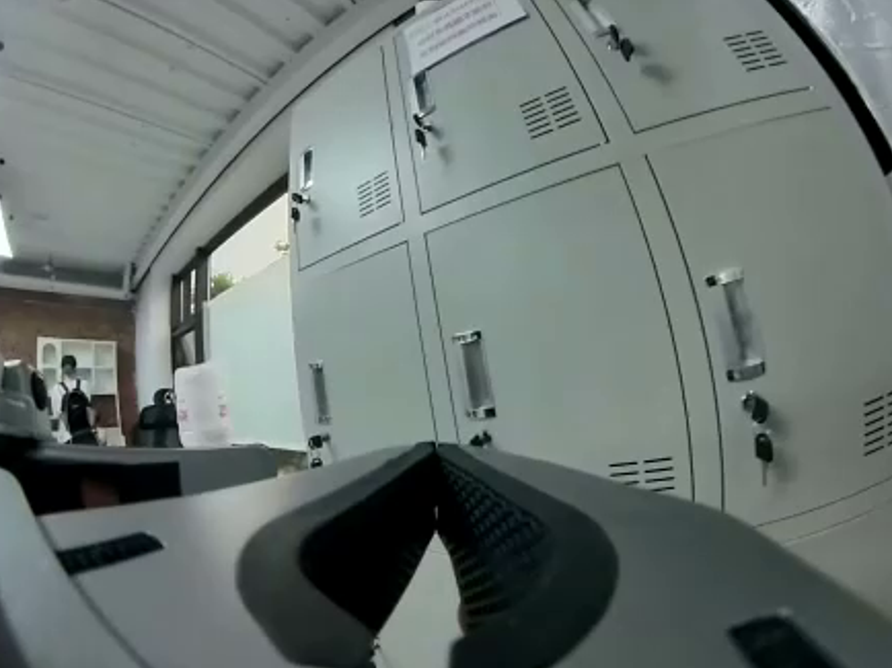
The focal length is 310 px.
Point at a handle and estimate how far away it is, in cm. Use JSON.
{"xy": [469, 340], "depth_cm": 39.0}
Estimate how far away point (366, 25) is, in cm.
123.9
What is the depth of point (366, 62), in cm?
56.7
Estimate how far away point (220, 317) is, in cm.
262.8
